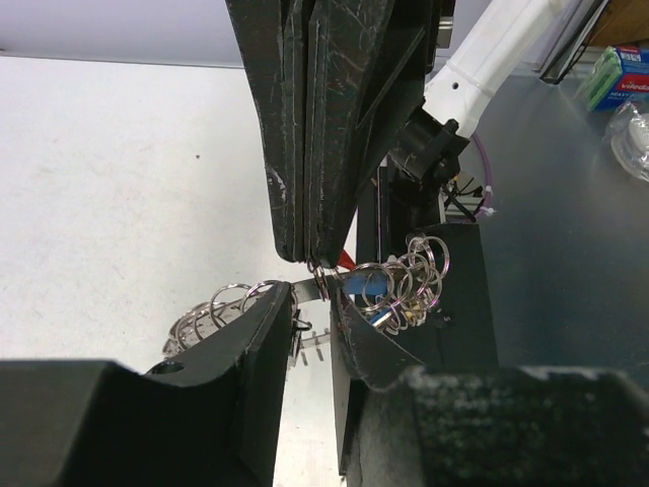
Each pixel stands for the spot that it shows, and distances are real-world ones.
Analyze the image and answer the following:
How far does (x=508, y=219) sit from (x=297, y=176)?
508mm

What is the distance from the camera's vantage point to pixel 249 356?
0.081 m

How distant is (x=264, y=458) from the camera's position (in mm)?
93

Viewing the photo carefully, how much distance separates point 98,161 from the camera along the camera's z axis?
574mm

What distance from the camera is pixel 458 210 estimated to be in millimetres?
549

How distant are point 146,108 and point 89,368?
0.684 meters

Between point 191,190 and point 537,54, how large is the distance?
2.005 feet

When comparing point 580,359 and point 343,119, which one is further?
point 580,359

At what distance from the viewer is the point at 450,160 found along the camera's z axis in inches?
17.39

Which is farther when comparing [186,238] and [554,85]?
[554,85]

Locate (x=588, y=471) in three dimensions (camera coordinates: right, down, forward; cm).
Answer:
(1.9, 1.6, 2.8)

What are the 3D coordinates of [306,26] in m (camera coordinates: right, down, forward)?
(-0.004, -0.052, 0.094)

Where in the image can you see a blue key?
(370, 290)

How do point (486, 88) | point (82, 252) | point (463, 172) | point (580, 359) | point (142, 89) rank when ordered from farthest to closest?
1. point (142, 89)
2. point (463, 172)
3. point (82, 252)
4. point (580, 359)
5. point (486, 88)

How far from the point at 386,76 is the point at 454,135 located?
33.5 cm

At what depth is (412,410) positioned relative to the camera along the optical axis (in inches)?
1.25

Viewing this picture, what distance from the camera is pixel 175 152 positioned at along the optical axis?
0.585m

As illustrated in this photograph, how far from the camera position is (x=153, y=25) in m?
0.667
